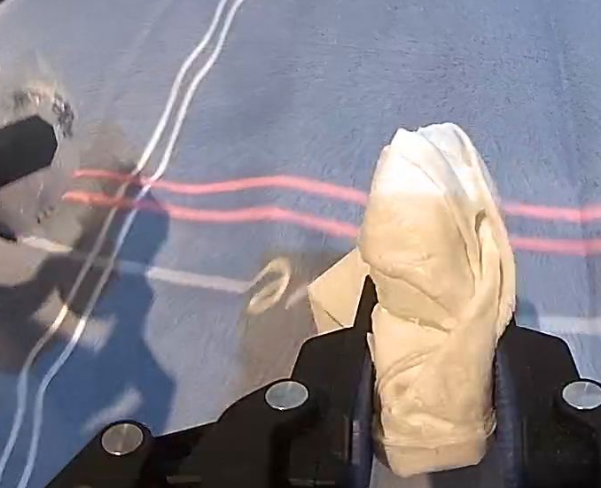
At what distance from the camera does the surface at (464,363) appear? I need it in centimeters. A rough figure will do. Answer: The depth is 10 cm.
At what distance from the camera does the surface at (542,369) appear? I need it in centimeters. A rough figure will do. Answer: The depth is 9 cm.
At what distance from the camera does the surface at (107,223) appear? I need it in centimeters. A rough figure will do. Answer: The depth is 25 cm.
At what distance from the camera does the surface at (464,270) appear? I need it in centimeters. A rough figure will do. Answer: The depth is 10 cm.
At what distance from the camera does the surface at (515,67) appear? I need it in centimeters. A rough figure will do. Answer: The depth is 23 cm.
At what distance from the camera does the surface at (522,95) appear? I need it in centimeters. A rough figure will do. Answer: The depth is 22 cm.
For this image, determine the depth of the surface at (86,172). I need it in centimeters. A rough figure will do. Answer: That's 27 cm.
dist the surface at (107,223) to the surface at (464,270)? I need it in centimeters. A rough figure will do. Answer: They're about 19 cm apart.
